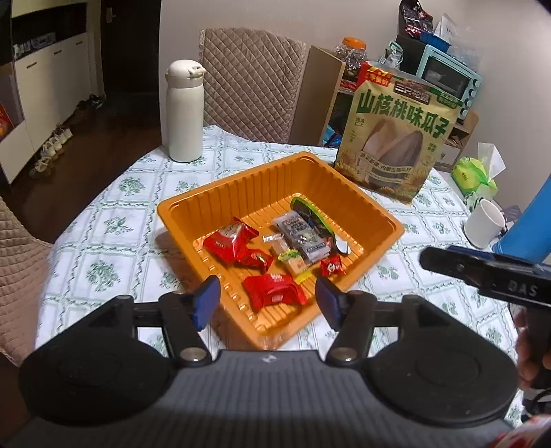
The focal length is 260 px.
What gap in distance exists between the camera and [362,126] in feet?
1.354

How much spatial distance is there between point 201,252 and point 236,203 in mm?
88

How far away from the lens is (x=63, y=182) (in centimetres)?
137.5

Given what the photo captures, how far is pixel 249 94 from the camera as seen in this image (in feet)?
3.301

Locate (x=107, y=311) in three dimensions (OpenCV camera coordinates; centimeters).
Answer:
(-5.9, 3.4, 7.6)

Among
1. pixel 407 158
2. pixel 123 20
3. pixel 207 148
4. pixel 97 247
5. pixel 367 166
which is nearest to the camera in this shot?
pixel 97 247

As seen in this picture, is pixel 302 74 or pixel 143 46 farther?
pixel 143 46

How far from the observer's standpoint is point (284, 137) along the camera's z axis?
1.168m

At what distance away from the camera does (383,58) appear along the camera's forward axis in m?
1.053

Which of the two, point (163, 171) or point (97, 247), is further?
point (163, 171)

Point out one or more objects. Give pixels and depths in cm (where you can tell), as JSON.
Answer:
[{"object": "grey-clear pack", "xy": [303, 234]}, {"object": "green-and-white floral tablecloth", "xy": [103, 221], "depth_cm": 33.8}, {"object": "small yellow-green candy", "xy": [293, 260], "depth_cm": 32.8}]

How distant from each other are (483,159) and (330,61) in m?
0.685

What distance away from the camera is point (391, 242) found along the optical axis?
0.316m

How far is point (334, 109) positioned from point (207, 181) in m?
0.754

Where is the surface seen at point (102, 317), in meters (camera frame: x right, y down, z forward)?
(-0.059, 0.036, 0.073)

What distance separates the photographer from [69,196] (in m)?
1.308

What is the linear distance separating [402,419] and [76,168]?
6.901ft

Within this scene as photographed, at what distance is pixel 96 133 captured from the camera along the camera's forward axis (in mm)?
1828
